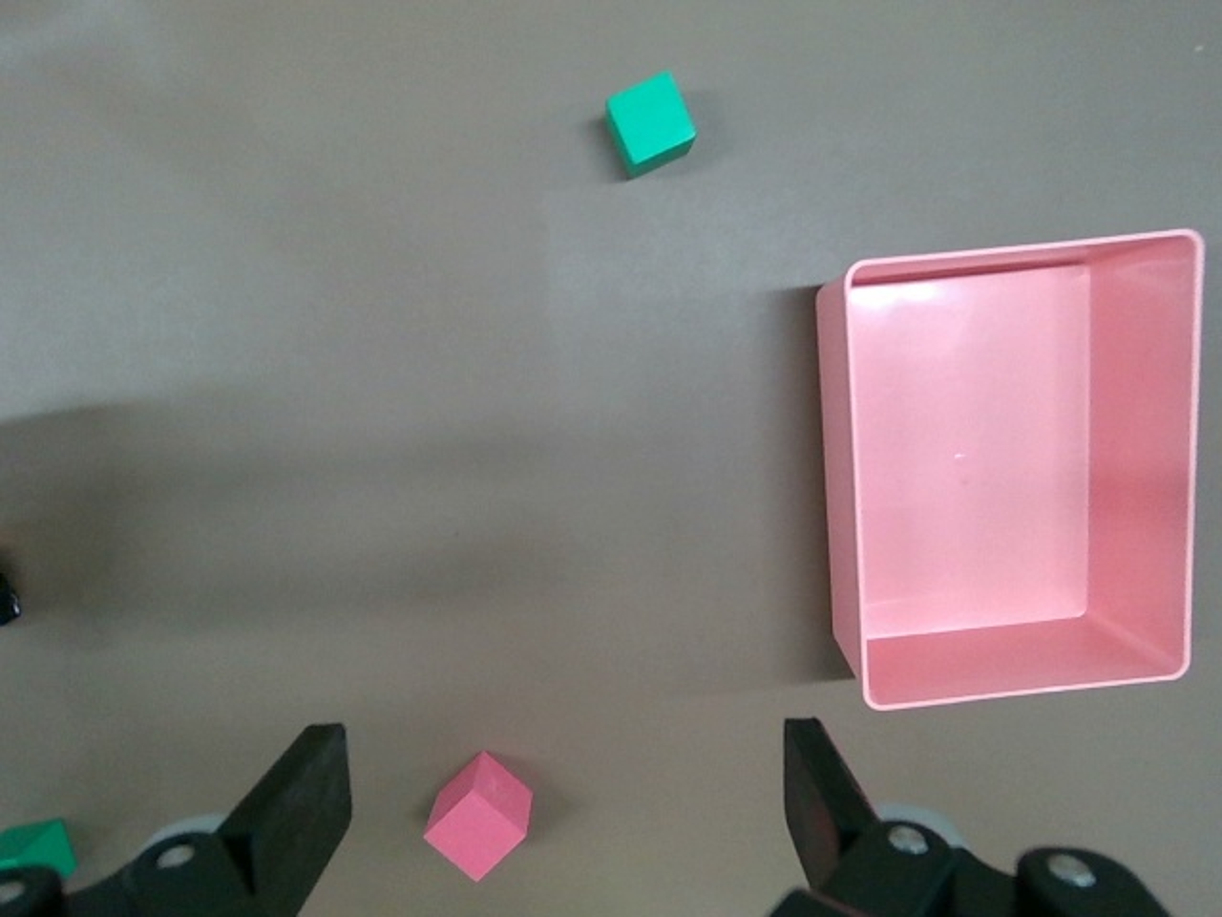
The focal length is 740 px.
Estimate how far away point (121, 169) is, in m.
0.56
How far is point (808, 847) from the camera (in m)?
0.13
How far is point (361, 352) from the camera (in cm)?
58.8
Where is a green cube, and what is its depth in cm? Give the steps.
Pixel: (652, 125)
Edge pixels: (634, 86), (666, 161)
Apparent size = √((666 − 634)² + (161 − 86)²) = 82 px
Real size ≈ 5.5 cm
Depth = focal length × real size ÷ apparent size = 740 × 5.5 ÷ 82 = 49.6 cm
